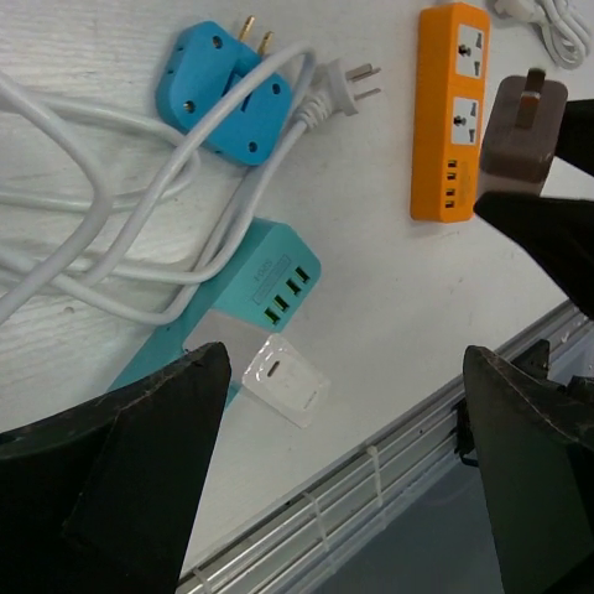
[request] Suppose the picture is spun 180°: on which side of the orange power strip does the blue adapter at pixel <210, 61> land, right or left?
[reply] Right.
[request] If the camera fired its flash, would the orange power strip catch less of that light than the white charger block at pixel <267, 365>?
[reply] Yes.
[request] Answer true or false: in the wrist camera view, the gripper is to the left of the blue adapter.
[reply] False.
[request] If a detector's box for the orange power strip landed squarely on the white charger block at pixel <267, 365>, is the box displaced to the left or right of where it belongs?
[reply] Left.
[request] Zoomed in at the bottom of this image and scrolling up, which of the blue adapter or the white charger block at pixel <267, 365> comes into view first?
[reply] The white charger block.
